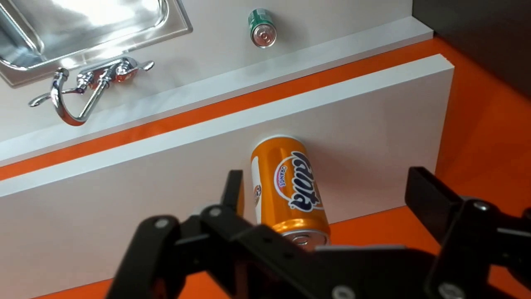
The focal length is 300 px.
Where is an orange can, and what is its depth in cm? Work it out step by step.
Position in the image: (290, 210)
Edge pixels: (255, 204), (316, 186)
Size in the image = sqrt((316 - 255)^2 + (204 - 186)^2) = 64 px
Actual size: about 5.3 cm
Distance = focal length * actual size / size in the image = 300 * 5.3 / 64 = 24.8 cm
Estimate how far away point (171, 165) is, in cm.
29.9
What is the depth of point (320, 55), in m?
0.729
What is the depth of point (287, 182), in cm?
24.5
